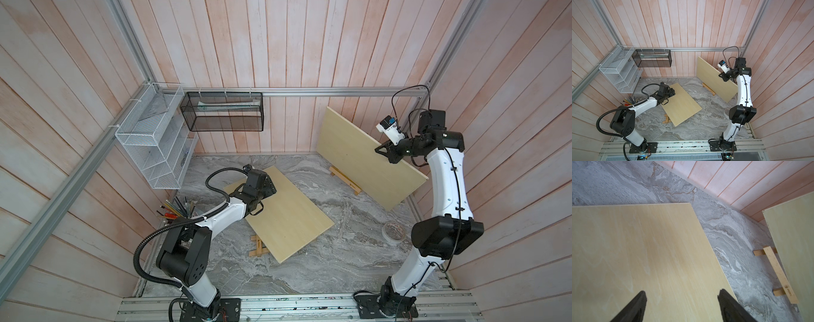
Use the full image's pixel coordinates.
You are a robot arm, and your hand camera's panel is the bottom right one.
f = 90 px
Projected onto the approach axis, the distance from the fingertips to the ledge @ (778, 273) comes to 16.5 cm.
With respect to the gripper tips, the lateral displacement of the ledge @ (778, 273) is 31.5 cm right.
